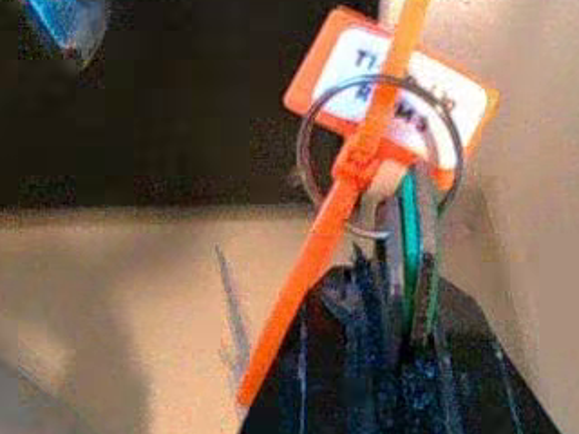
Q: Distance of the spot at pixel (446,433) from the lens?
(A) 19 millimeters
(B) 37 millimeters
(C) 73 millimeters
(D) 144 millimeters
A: C
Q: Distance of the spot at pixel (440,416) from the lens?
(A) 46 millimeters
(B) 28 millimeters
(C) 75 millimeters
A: C
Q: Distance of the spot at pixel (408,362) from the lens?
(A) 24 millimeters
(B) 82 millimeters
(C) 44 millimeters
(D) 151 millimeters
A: B
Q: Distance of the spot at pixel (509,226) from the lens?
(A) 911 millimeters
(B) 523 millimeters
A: A
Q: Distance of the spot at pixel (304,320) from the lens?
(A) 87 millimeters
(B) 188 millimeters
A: A
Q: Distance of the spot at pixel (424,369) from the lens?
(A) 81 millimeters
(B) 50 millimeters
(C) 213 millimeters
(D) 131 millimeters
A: A
